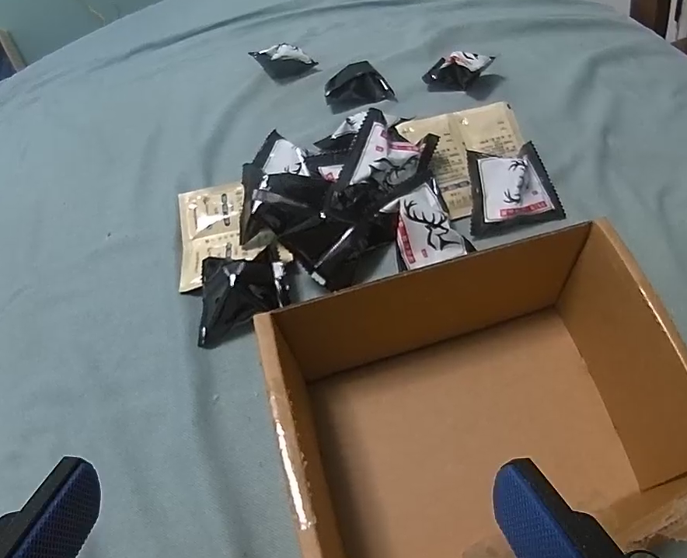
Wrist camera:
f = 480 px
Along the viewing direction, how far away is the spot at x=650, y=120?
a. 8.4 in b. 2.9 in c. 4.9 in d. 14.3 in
d
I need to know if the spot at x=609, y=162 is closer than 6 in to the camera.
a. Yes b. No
b
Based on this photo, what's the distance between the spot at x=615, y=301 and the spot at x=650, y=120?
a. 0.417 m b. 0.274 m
b
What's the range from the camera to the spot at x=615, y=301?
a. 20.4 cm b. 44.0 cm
a
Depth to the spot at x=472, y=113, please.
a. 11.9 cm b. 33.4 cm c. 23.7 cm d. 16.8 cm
b
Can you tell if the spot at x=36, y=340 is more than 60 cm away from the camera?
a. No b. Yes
a
